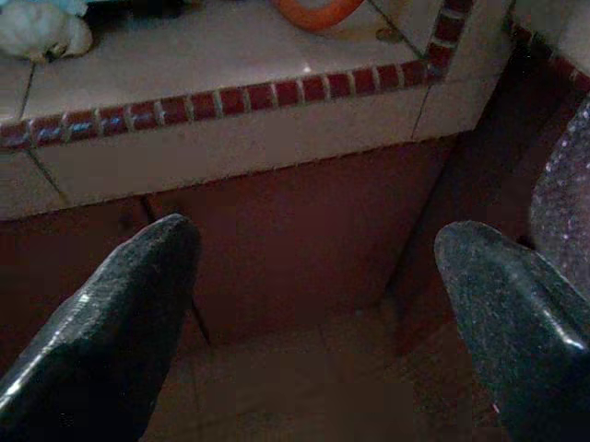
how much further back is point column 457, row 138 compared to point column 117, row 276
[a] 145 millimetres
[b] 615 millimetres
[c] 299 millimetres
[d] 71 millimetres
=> c
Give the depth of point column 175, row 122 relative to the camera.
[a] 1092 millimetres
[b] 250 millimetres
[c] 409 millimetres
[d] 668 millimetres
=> b
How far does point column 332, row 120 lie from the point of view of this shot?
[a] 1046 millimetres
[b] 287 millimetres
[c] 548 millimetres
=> b
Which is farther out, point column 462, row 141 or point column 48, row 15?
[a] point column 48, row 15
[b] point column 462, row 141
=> b
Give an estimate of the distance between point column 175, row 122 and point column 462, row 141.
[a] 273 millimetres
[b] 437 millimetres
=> a
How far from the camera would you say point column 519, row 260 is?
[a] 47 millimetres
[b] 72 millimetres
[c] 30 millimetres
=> b
